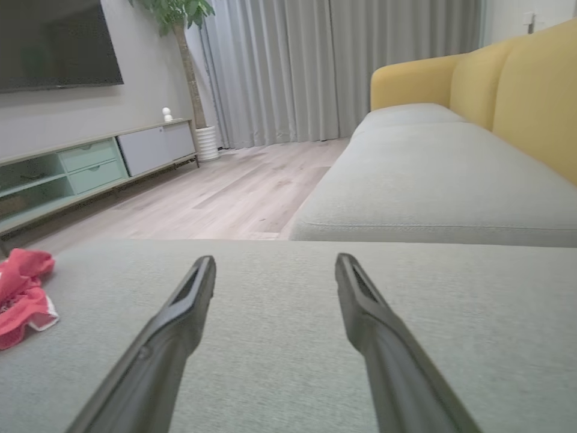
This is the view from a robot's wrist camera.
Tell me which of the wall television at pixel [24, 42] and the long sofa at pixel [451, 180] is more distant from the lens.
wall television
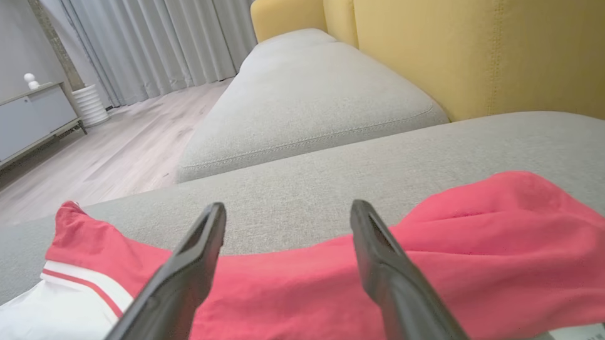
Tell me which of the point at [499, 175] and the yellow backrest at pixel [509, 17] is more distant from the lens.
yellow backrest at pixel [509, 17]
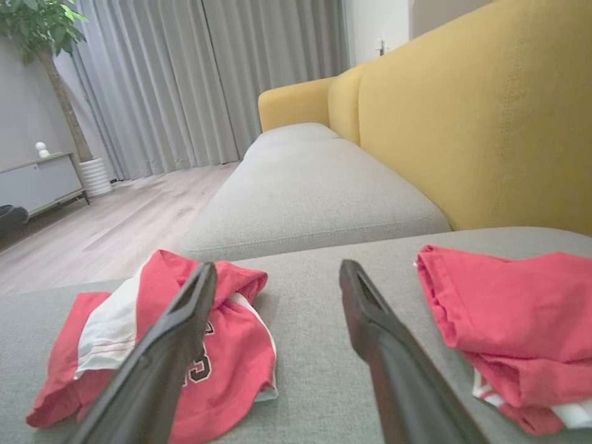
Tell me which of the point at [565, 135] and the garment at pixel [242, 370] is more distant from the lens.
point at [565, 135]
